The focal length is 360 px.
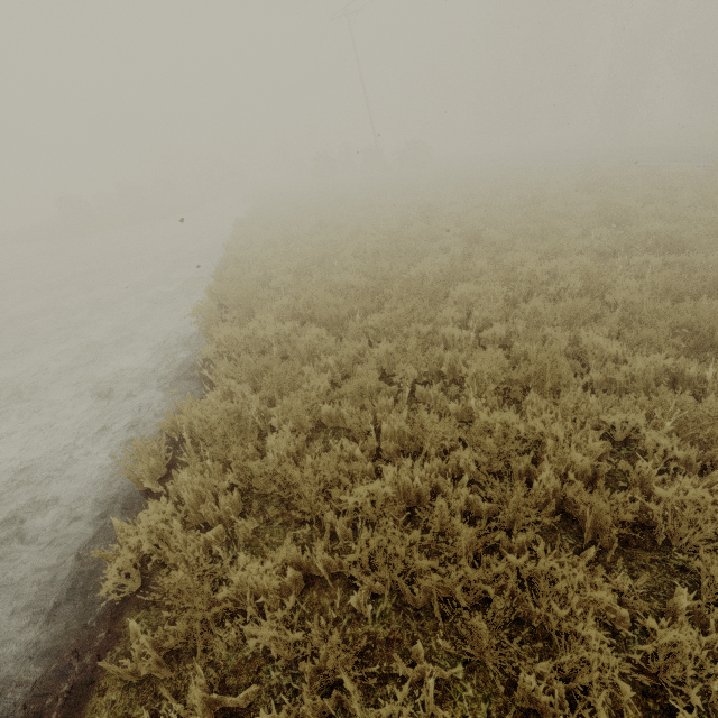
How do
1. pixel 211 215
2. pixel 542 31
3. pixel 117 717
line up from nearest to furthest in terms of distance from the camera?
pixel 117 717 < pixel 211 215 < pixel 542 31

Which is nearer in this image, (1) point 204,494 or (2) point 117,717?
(2) point 117,717

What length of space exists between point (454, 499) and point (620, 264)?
22.0 ft

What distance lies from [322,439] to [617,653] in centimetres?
314

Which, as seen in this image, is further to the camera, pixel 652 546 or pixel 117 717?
pixel 652 546

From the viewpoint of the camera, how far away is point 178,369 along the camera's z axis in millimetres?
6664

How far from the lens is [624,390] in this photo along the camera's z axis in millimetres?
4430

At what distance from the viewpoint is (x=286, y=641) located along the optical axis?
101 inches

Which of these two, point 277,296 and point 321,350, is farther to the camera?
point 277,296

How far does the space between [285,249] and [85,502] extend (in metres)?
9.62

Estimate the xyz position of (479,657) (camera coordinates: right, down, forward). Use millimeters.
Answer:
(792, 1963, 2357)

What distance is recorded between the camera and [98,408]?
19.8 feet

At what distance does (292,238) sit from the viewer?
13562mm

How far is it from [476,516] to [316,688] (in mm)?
1794

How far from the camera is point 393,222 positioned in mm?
12430

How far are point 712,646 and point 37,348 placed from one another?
12219 millimetres

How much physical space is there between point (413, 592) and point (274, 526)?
1432 millimetres

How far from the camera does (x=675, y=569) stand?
107 inches

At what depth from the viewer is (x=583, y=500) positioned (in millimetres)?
2898

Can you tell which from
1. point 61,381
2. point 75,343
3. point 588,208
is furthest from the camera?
point 588,208

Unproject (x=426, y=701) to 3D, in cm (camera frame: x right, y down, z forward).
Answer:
(41, 205, 215)

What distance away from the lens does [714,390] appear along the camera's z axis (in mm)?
4023

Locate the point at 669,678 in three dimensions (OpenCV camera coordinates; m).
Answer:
(1.83, 1.88, 2.12)
